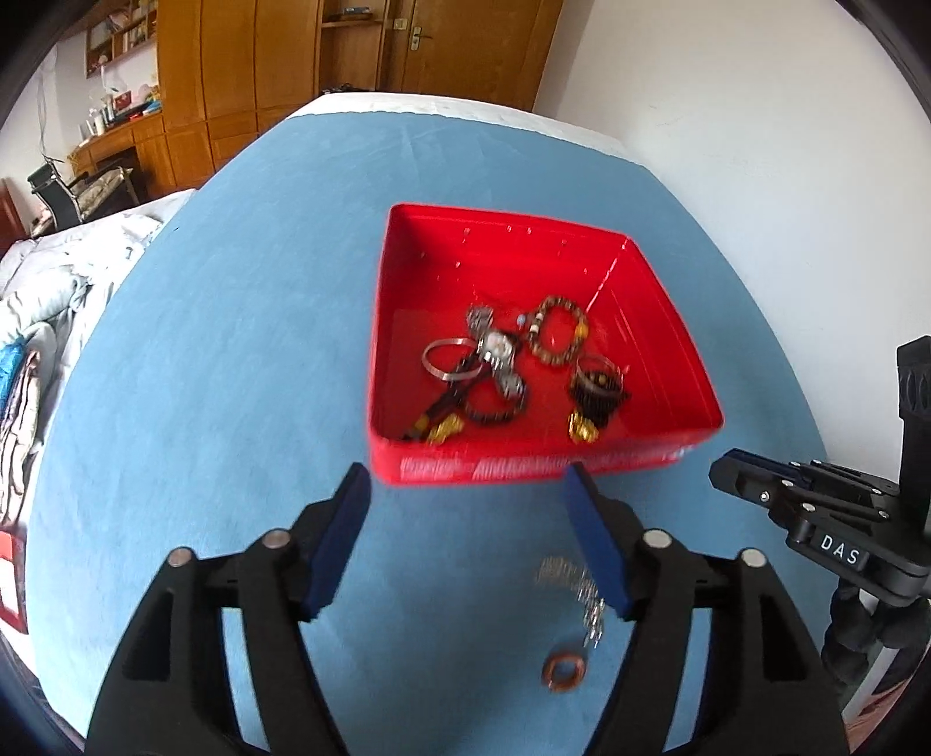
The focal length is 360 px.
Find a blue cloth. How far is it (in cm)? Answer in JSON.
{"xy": [211, 410], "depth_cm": 22.2}
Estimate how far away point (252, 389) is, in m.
0.24
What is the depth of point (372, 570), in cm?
18.9
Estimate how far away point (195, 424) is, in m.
0.21
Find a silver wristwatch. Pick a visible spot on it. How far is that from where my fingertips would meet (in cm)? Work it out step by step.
Where the fingertips would meet: at (465, 475), depth ≈ 13.1 cm
Silver wristwatch: at (496, 348), depth ≈ 27.7 cm
Ahead = object depth - fingertip depth = 27.7 - 13.1 = 14.6 cm
Right of the fingertips ≈ 2.3 cm
Down from the fingertips ≈ -6.1 cm
Distance = sqrt(ahead^2 + right^2 + down^2) = sqrt(14.6^2 + 2.3^2 + (-6.1)^2) = 16.0 cm
